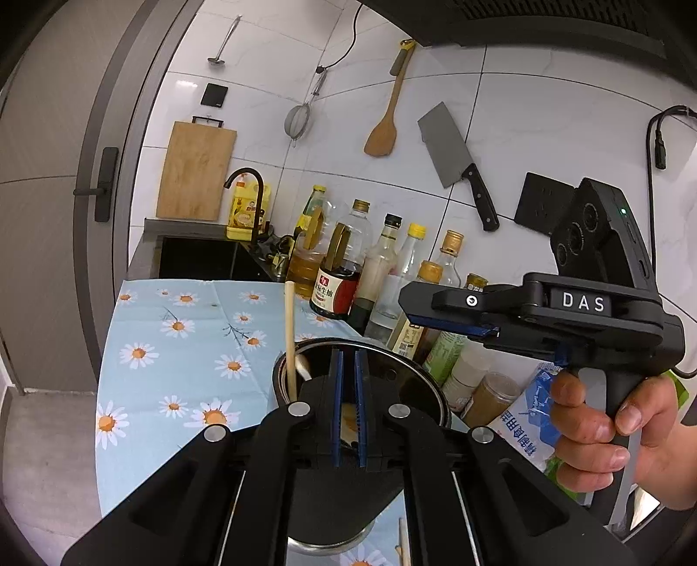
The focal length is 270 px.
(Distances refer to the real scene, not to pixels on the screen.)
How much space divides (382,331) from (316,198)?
1.374 feet

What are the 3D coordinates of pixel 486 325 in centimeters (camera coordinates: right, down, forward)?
(7.3, 1.8, 13.1)

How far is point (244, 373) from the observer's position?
1.138 ft

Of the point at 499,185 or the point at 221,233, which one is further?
the point at 221,233

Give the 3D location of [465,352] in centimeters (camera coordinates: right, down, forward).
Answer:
(18.0, 9.6, 38.5)

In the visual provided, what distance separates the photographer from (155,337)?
13.28 inches

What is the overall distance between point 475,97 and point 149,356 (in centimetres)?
72.3

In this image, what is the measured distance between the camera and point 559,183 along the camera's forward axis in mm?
293

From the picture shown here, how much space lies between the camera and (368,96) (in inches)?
24.55

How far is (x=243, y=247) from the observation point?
92.3cm

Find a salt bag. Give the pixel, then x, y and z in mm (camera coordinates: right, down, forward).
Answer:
[527,422], at (246, 182, 279)

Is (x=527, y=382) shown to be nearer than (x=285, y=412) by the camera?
No

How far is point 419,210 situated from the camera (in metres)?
0.516

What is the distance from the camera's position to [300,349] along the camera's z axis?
17.2cm

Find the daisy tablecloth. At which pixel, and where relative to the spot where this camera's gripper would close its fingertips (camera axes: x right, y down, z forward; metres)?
(174, 348), offset (-0.261, 0.052, 0.204)

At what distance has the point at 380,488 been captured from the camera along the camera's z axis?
11.3cm

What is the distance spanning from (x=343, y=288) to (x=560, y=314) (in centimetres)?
48.9

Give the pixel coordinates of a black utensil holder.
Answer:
(418, 383)

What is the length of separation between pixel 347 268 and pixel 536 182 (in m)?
0.405

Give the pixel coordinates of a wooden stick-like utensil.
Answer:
(290,340)

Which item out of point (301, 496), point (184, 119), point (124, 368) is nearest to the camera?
point (301, 496)

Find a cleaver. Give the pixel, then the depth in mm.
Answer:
(453, 157), 433 mm
